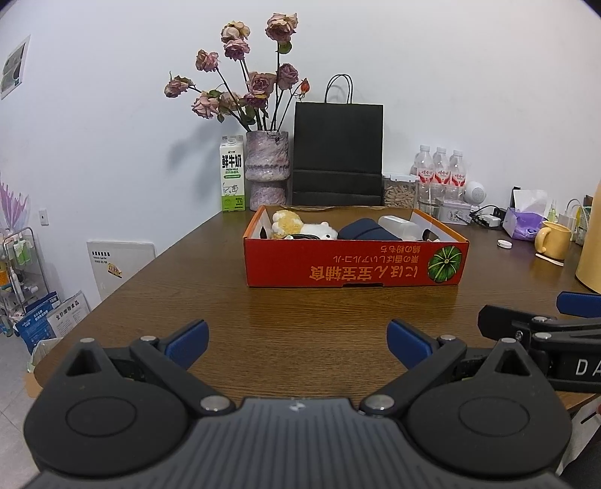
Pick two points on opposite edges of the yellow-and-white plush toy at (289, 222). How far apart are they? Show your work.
True span: about 5.5 cm
Edge pixels: (272, 225), (302, 221)
Apparent span = sqrt((302 - 272)^2 + (225 - 221)^2) = 30 px
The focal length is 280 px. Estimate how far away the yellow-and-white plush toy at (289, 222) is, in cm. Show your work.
Depth = focal length * true span / apparent span = 280 * 5.5 / 30 = 51.3 cm
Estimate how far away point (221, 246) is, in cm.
55.6
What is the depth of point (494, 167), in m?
0.803
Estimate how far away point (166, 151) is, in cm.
90.7
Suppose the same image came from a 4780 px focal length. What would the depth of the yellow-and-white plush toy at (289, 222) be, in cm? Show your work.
Depth = focal length * true span / apparent span = 4780 * 5.5 / 30 = 876.3 cm
